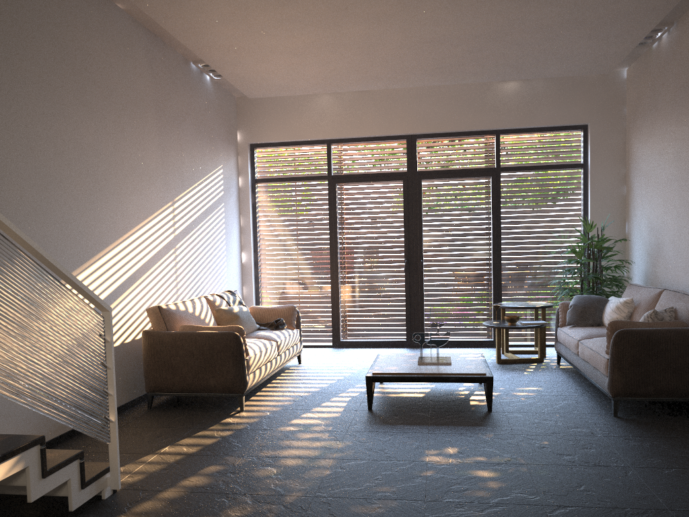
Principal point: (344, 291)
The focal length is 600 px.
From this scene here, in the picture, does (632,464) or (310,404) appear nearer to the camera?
(632,464)

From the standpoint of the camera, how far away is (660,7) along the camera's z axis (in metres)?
5.27

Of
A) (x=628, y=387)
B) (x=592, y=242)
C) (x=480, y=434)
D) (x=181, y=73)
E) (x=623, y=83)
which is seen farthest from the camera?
(x=623, y=83)

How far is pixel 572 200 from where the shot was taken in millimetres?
7894

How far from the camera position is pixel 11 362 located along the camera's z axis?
2514 mm

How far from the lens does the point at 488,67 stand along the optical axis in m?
6.88

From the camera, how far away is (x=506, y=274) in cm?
808

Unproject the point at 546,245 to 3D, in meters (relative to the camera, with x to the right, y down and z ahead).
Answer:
(2.70, -0.61, 7.98)

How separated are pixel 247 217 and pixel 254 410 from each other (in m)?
3.95

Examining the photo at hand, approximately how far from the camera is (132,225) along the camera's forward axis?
543cm

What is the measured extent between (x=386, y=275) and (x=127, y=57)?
434 centimetres

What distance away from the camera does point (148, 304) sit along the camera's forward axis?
5.69 meters

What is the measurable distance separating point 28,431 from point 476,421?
3203mm

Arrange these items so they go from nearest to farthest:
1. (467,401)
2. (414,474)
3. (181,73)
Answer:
1. (414,474)
2. (467,401)
3. (181,73)

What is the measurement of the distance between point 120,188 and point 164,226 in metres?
0.88

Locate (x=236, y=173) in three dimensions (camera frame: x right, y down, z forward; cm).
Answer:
(-150, -164, 828)

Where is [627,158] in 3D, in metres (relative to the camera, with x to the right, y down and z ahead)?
(3.58, -1.68, 7.55)

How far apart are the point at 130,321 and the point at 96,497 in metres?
2.29

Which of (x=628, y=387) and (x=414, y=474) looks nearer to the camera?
(x=414, y=474)

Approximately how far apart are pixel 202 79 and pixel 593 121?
4.92 m

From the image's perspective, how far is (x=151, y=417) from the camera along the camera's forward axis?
4.99 metres

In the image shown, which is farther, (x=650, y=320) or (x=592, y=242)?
(x=592, y=242)

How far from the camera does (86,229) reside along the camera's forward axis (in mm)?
4703
